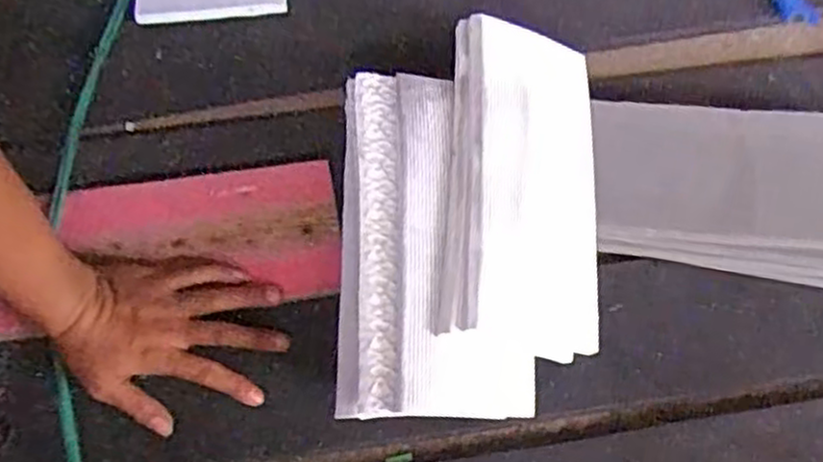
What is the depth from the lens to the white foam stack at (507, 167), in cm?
62.5
